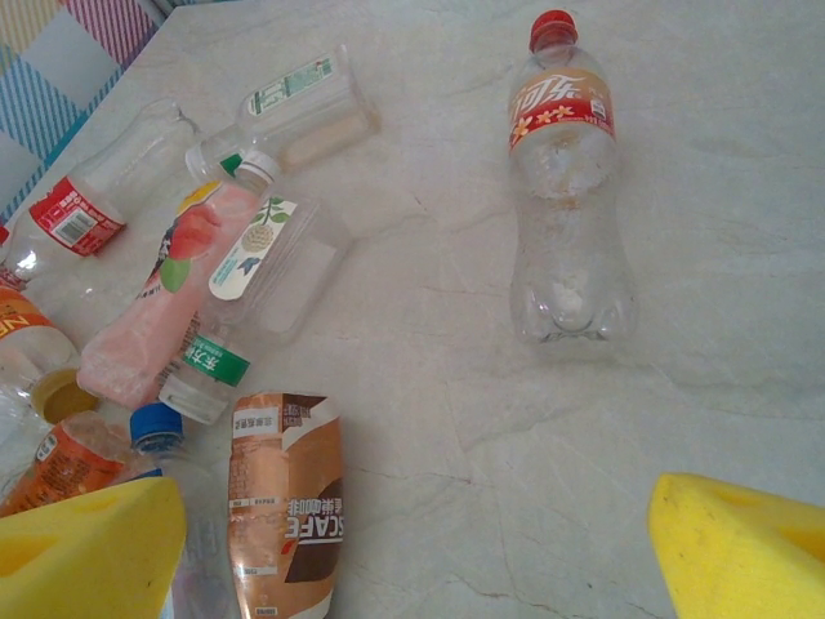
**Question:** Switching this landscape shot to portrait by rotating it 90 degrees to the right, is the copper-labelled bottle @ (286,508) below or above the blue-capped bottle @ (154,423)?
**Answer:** below

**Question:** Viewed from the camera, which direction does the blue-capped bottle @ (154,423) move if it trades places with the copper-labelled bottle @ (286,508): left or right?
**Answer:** right

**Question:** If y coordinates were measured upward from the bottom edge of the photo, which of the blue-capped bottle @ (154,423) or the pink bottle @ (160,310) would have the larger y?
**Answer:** the pink bottle

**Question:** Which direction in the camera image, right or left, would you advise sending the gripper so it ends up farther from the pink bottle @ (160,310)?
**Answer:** right

